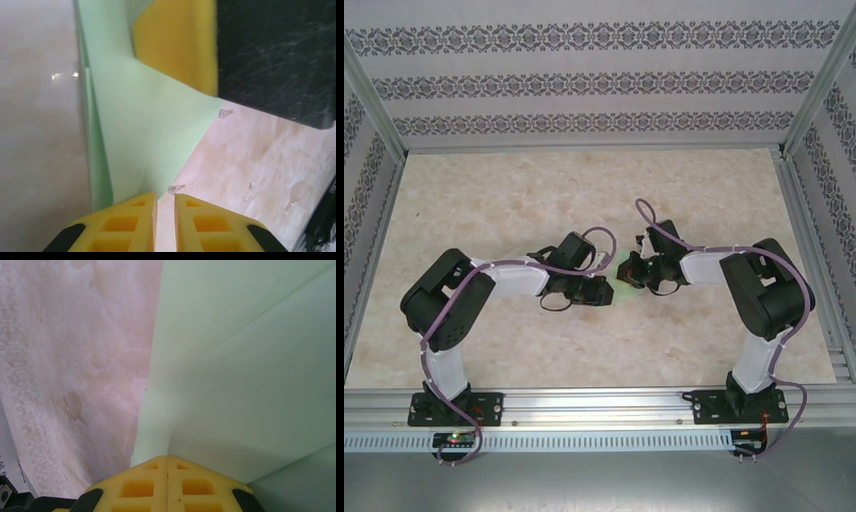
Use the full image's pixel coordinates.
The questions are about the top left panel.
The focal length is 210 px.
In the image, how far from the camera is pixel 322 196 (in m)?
0.296

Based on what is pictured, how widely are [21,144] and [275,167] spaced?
0.618 ft

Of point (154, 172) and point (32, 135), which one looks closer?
point (32, 135)

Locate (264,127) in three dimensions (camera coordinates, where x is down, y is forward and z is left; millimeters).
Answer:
(0, 158, -77)

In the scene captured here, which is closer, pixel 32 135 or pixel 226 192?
pixel 32 135

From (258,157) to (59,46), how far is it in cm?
15.0

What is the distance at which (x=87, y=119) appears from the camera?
76mm

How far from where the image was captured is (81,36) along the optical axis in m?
0.070

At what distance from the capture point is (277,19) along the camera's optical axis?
1.68 inches

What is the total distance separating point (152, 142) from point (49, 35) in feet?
0.185

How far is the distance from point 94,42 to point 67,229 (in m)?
0.062

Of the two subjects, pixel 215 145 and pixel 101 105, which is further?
pixel 215 145

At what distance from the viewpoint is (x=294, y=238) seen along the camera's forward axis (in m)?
0.249

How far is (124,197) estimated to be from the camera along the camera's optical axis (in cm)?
9.1

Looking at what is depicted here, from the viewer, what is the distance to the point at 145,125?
9.1 centimetres

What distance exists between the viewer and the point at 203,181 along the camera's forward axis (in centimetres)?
12.3

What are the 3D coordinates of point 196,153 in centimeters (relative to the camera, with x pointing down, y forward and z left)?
(1.4, 11.5, -1.8)
